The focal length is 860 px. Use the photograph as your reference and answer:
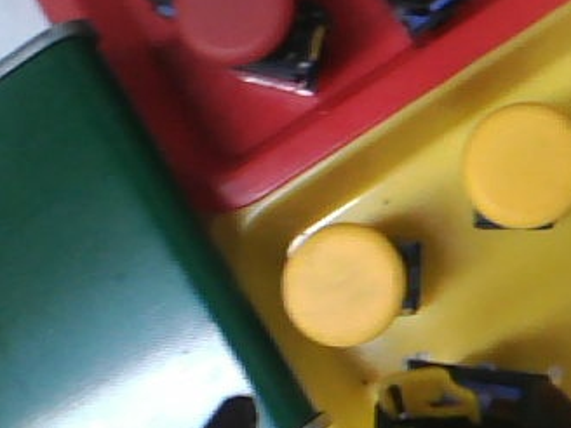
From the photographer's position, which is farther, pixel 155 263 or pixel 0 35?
pixel 0 35

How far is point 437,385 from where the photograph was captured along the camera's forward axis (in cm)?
12.9

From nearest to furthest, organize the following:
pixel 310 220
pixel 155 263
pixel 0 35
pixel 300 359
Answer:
pixel 155 263, pixel 300 359, pixel 310 220, pixel 0 35

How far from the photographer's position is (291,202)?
12.37 inches

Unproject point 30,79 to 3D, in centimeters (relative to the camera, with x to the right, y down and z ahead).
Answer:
(-8.2, -4.4, 29.1)

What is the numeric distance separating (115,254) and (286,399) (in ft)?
0.235

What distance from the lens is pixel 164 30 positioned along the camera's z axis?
35.1 centimetres

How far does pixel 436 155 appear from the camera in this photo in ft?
1.083

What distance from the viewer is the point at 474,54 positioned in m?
0.299

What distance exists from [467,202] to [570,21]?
0.077m

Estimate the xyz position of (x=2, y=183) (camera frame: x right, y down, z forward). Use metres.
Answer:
(-0.091, -0.010, 0.292)

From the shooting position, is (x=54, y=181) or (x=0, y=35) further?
(x=0, y=35)

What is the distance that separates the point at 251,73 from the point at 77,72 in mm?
61

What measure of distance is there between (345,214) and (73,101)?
108mm

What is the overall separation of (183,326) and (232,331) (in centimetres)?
1.6

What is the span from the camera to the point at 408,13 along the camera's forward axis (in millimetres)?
309

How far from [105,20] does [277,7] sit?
0.317ft

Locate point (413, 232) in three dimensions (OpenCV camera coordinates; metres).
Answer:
(0.050, 0.007, 0.330)

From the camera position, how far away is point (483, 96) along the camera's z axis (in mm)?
321

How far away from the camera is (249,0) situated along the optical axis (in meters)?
0.268

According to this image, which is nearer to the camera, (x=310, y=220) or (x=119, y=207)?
(x=119, y=207)

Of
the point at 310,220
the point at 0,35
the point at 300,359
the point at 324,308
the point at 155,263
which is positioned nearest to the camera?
the point at 324,308

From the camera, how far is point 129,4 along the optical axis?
0.355 metres
